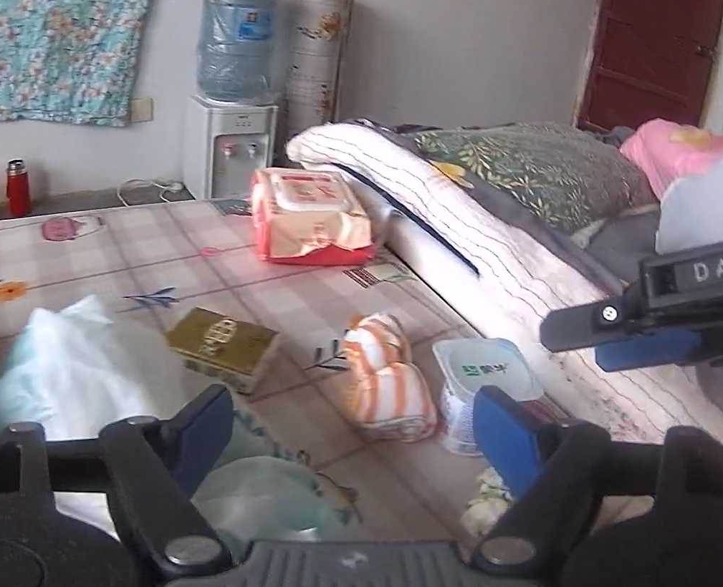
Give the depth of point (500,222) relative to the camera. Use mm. Approx. 524mm
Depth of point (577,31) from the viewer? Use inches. Approx. 99.9in
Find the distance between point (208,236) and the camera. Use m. Approx. 0.566m
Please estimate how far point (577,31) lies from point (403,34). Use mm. Approx. 1197mm
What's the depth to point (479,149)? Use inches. Approx. 26.8in
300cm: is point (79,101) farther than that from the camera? No
